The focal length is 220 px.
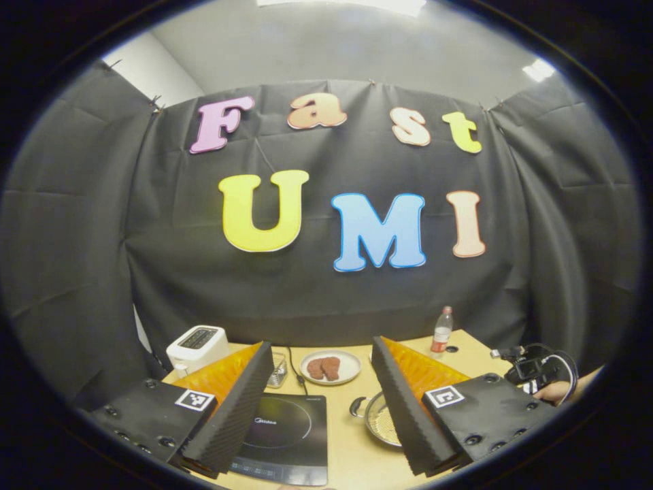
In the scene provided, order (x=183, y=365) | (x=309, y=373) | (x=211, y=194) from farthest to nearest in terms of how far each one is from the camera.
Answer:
(x=211, y=194), (x=309, y=373), (x=183, y=365)

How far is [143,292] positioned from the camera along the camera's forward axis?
74.6 cm

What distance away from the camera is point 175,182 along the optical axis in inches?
29.29

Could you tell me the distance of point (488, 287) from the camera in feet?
2.68

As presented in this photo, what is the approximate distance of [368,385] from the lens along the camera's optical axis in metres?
0.55

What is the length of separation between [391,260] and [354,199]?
29.7cm

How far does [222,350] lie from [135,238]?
28.61 inches

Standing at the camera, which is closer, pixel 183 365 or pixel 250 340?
pixel 183 365

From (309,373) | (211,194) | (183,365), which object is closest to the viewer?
(183,365)

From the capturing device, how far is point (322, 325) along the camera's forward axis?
816mm

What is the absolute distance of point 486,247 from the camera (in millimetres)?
806

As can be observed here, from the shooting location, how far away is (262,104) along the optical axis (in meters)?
0.77

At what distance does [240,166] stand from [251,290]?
0.56 meters

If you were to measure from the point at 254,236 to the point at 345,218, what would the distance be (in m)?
0.35

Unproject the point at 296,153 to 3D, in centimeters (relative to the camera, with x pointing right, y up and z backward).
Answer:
(-11.2, 40.8, -77.9)

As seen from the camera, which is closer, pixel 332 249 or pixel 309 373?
pixel 309 373

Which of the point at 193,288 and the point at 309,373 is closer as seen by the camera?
the point at 309,373

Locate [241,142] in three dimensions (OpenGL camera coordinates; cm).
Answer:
(-34.9, 48.7, -76.3)

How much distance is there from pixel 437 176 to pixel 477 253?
16.75 inches

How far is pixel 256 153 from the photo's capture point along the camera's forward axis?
76.9cm

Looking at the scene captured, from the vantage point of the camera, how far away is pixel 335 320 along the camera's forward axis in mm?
815

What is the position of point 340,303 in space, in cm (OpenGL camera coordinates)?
(5.5, -25.7, -81.0)

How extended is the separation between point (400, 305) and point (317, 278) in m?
0.36
